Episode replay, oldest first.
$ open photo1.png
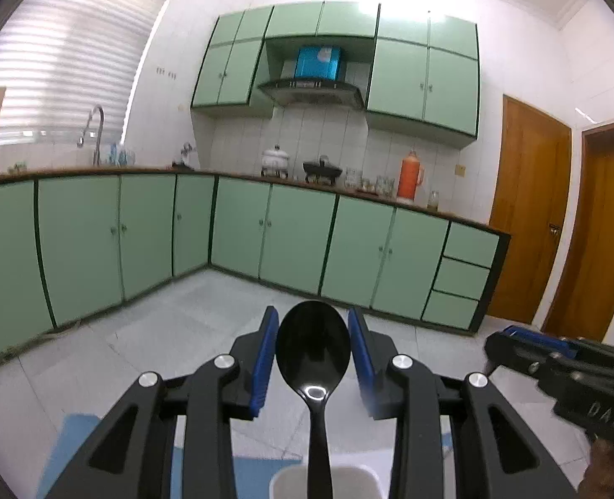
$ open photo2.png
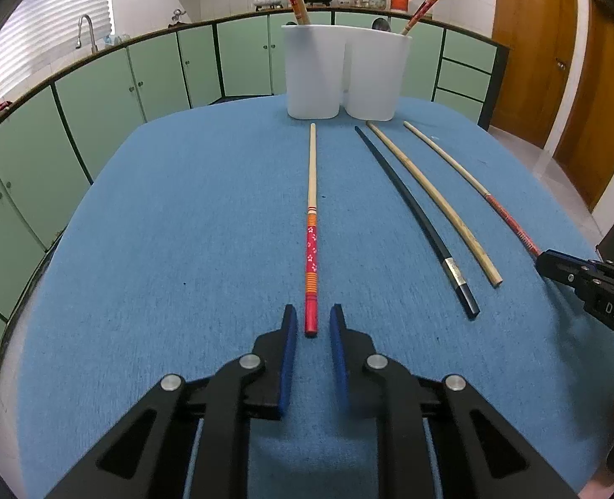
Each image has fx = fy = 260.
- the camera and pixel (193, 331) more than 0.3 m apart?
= No.
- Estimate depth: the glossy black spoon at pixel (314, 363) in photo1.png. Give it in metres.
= 0.10
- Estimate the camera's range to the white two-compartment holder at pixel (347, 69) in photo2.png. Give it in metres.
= 0.24
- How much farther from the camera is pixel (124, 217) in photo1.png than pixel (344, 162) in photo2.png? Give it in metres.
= 0.87
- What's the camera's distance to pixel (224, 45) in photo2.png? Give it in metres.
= 1.47
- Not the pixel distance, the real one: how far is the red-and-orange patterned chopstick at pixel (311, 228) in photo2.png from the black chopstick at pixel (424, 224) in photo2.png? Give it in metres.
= 0.08
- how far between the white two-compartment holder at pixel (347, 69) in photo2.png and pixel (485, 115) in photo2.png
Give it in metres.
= 1.78
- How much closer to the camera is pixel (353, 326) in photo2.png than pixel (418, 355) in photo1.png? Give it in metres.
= 1.15
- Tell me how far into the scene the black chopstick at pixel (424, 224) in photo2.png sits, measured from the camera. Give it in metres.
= 0.16
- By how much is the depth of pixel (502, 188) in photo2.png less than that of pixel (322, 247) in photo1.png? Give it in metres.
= 1.48
